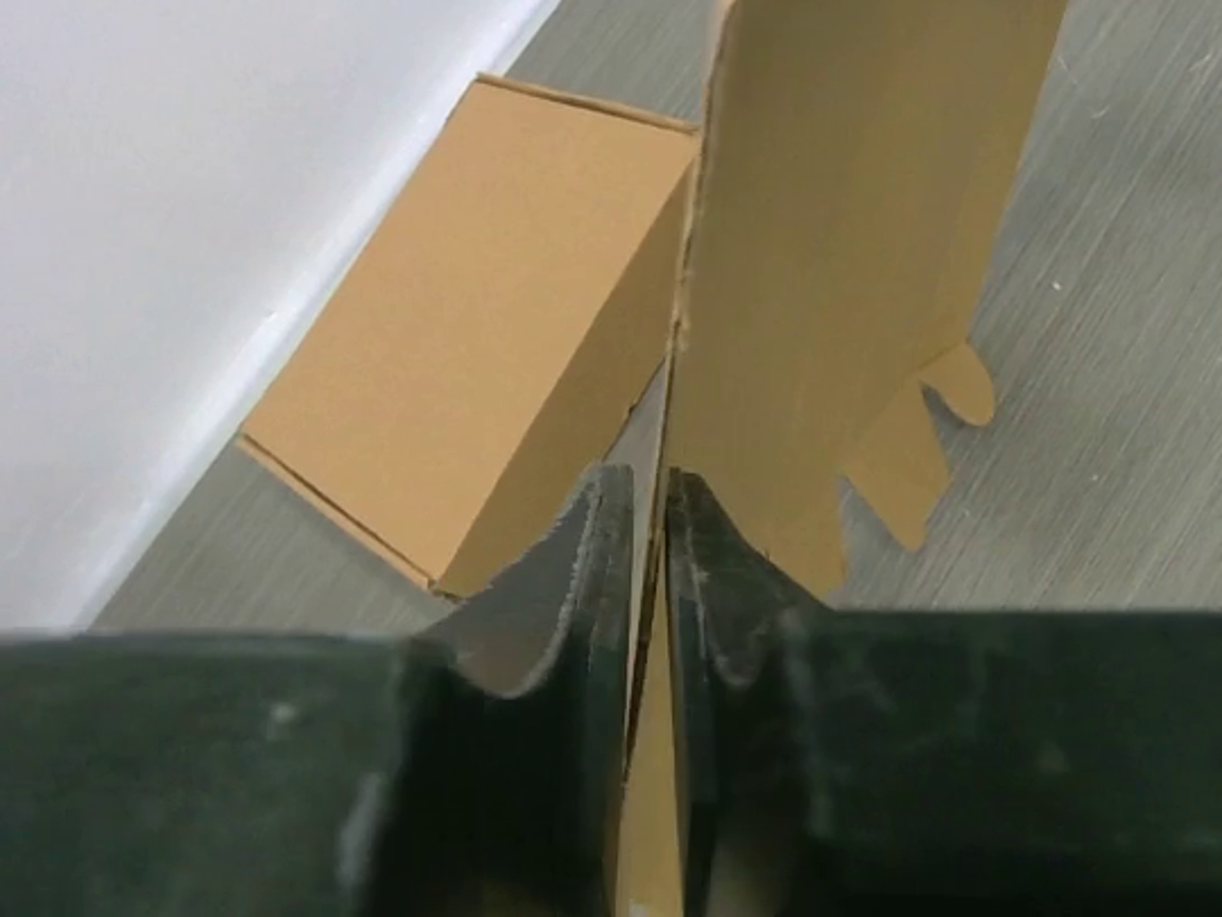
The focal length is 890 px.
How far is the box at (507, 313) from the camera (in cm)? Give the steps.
Actual size ≈ 26.0 cm
Endpoints: (357, 538), (642, 113)
Apparent size = √((642 - 357)² + (538 - 113)²) = 512 px
Distance = focal length · actual size / apparent size = 890 · 26.0 / 512 = 45.2 cm
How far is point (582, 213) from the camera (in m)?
0.458
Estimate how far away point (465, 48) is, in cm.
64.3
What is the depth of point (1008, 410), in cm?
39.2
